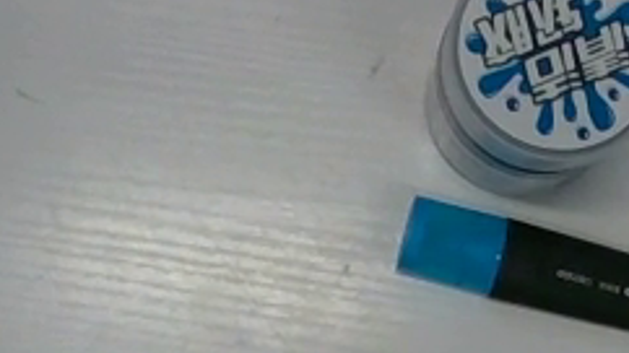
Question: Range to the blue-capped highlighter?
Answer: 335 millimetres

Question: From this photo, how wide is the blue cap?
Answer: 31 millimetres

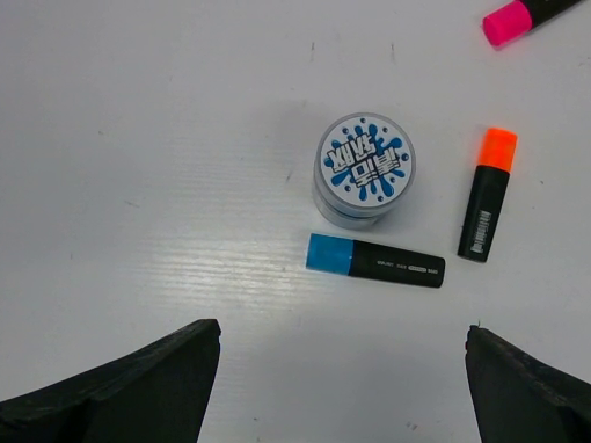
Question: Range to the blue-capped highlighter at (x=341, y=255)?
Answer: 333 millimetres

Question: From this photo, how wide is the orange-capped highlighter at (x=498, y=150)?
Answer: 25 millimetres

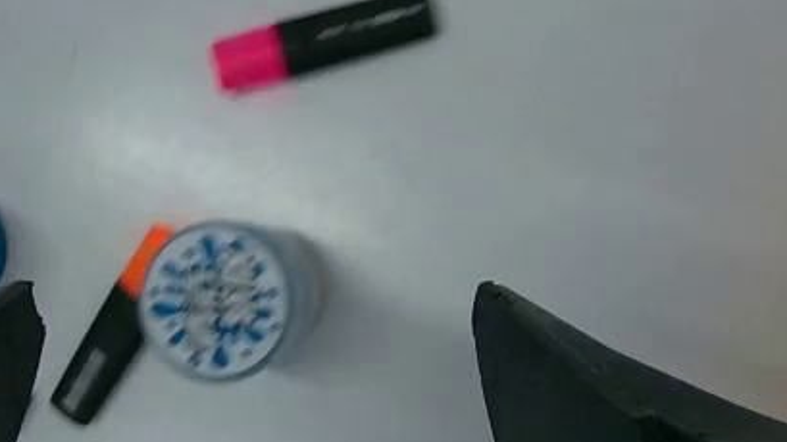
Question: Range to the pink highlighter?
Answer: 347 millimetres

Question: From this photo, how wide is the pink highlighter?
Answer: 25 millimetres

